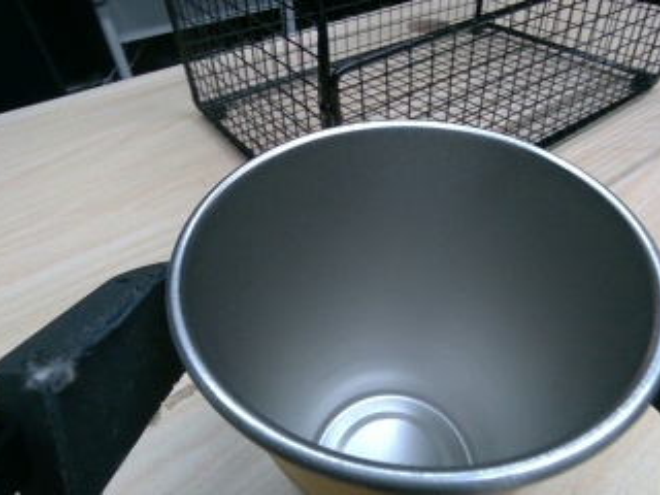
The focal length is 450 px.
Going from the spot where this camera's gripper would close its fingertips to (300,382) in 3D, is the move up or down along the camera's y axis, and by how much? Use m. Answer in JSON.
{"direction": "down", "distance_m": 0.029}

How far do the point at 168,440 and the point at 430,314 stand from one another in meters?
0.113

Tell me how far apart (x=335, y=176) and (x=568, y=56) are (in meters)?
0.419

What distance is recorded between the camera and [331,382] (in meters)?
0.133

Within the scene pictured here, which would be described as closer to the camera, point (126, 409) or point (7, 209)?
point (126, 409)

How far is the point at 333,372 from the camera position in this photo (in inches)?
5.18

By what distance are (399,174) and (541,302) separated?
0.043 meters

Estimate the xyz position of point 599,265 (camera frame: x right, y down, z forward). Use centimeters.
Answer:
(4.9, 0.3, 7.8)

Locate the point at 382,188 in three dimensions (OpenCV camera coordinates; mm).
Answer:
(14, -15, 115)

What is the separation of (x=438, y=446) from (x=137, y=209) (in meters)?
0.226

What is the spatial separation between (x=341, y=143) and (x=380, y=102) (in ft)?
0.935

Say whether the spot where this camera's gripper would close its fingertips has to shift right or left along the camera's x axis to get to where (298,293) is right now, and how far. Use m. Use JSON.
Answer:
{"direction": "left", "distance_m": 0.025}

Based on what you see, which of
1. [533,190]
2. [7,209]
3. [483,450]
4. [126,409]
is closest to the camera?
[126,409]

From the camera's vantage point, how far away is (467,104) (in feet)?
1.153

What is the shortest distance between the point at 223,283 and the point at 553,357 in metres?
0.069

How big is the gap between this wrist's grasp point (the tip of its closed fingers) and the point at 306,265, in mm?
24

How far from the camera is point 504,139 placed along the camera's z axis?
0.091 meters

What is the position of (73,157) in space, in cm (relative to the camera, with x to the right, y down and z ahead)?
(-18.2, -6.4, 32.7)

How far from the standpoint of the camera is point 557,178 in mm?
84

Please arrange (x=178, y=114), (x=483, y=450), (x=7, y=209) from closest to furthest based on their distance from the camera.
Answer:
1. (x=483, y=450)
2. (x=7, y=209)
3. (x=178, y=114)

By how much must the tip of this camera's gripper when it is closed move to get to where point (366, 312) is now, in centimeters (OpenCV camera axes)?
(-0.7, 1.2, 1.4)

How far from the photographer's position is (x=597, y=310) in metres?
0.079

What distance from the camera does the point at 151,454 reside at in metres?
0.166

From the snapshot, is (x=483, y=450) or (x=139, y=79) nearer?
(x=483, y=450)

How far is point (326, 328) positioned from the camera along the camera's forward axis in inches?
4.81

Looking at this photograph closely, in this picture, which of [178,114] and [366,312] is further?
[178,114]

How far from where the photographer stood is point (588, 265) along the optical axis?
0.266 ft
